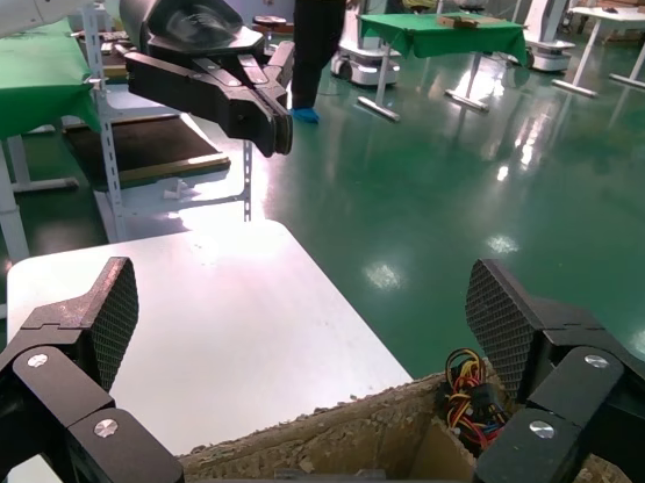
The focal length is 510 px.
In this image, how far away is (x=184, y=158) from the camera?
190.1 centimetres

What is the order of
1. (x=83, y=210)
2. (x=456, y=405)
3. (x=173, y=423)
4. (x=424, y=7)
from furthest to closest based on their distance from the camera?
(x=424, y=7)
(x=83, y=210)
(x=173, y=423)
(x=456, y=405)

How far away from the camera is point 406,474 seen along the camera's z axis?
48.2 cm

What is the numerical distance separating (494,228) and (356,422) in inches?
98.83

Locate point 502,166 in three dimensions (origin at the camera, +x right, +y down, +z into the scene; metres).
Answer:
(1.176, -0.496, 3.484)

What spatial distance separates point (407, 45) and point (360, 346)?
10.652 ft

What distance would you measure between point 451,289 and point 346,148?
5.079ft

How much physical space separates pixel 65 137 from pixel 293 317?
155.1cm

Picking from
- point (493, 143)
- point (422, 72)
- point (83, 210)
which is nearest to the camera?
point (83, 210)

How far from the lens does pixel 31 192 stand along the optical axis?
2337mm

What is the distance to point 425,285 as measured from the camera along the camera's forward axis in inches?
88.96

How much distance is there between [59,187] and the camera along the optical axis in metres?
2.39

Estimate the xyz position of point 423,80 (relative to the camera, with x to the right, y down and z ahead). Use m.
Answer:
(0.976, -1.583, 5.104)

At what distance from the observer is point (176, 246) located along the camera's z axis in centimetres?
104.9

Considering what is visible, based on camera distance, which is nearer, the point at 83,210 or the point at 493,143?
the point at 83,210

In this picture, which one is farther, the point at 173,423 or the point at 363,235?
the point at 363,235

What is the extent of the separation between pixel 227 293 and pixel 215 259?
11.1cm

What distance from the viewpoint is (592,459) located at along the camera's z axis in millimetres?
426

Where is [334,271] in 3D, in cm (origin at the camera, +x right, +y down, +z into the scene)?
(4.5, 13.1, 227.1)

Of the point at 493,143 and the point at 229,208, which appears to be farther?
the point at 493,143

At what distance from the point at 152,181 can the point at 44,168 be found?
1173 mm

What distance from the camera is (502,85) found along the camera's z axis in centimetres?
524.1

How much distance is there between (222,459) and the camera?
36.1cm
